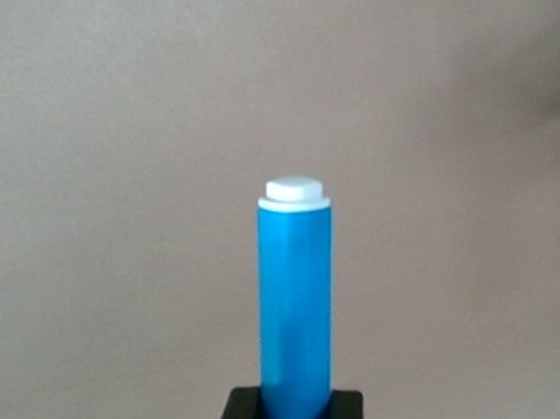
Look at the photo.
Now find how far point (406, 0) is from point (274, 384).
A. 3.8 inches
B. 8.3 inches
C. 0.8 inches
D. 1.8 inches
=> B
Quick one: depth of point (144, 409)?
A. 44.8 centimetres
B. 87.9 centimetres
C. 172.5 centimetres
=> A
